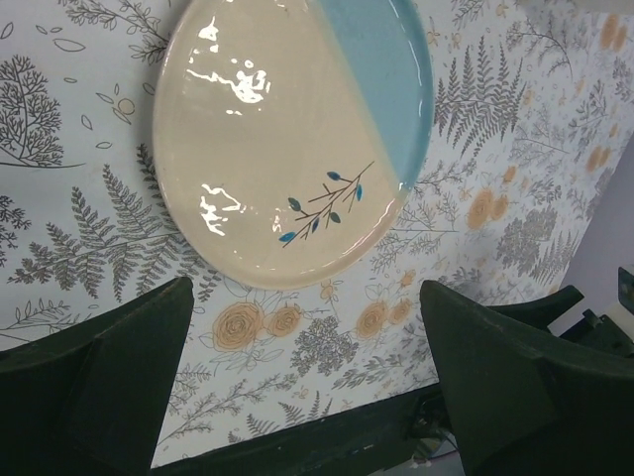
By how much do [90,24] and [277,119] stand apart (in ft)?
0.340

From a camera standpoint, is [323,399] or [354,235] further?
[323,399]

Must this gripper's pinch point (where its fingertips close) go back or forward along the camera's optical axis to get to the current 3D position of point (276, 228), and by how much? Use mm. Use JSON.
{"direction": "forward", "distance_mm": 104}

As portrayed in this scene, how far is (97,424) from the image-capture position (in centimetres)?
8.4

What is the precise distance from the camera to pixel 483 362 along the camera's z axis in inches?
3.80

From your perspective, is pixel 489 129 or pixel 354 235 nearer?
pixel 354 235

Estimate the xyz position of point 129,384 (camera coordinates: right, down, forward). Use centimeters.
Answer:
(-4.6, 3.6, 9.9)

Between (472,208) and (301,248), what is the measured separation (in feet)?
0.735

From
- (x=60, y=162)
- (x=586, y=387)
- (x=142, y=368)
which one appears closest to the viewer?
(x=586, y=387)

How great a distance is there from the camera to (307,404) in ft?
1.183

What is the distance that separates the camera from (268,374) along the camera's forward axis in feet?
1.032

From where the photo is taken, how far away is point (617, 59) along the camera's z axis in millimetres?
482

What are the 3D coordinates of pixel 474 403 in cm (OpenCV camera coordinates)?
(4.4, 4.3, 10.2)

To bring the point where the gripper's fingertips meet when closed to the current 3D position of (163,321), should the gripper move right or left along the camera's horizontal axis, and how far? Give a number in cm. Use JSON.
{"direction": "left", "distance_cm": 4.4}

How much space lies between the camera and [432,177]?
0.346 metres

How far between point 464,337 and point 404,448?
0.506m

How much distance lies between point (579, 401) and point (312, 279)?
226mm

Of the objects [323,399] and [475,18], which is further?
[323,399]

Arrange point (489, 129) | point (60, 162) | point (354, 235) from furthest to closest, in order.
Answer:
point (489, 129), point (354, 235), point (60, 162)

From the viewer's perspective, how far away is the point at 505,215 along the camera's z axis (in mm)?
457

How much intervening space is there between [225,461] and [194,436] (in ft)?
0.165

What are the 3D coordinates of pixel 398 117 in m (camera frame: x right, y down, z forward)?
(0.066, -0.091, 0.284)

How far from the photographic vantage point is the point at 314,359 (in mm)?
342

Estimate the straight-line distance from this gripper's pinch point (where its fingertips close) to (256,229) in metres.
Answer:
0.103

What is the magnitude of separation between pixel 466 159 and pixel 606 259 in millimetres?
479

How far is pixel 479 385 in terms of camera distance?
0.324 feet

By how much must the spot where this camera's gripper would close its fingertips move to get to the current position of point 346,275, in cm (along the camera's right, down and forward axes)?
(3.2, 1.0, 17.6)
